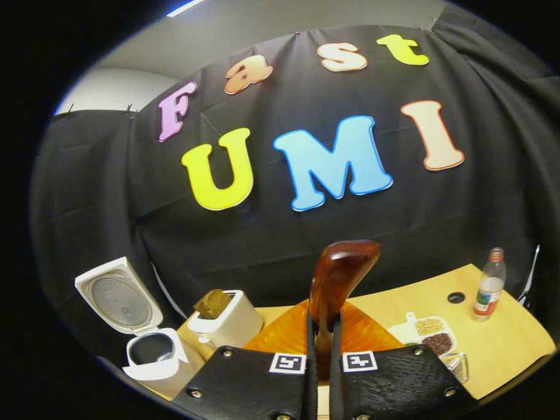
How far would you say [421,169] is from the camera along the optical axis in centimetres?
57.1

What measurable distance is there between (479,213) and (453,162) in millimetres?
271

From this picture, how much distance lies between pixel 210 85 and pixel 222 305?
110.9 centimetres

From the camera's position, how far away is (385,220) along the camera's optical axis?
645mm

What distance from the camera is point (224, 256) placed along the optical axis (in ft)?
2.81

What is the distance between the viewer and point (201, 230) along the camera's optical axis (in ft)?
2.86

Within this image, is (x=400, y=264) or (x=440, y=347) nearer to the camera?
(x=440, y=347)

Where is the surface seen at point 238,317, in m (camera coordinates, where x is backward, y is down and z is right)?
(-0.485, 0.344, -0.136)

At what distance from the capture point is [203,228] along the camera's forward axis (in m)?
0.87

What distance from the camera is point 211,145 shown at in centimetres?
81.9

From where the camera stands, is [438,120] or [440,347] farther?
[438,120]

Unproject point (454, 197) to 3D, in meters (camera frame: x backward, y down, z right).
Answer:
(-0.529, -0.061, 0.652)

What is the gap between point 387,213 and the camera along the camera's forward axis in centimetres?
63.9

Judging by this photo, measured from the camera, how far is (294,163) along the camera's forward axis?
28.57 inches

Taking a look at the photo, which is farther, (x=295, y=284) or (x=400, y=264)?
(x=295, y=284)

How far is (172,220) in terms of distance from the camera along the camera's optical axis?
0.92m

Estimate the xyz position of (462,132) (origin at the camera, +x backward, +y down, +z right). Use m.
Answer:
(-0.463, -0.371, 0.684)

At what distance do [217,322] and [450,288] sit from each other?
0.70 m

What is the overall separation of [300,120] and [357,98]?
0.25m

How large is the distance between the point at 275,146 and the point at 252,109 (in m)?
0.23

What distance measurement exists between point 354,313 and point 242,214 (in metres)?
0.74

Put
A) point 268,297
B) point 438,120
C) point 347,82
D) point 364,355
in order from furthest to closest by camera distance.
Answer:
point 268,297 > point 347,82 > point 438,120 > point 364,355

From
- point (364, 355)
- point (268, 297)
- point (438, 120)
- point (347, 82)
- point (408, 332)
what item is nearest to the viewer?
point (364, 355)
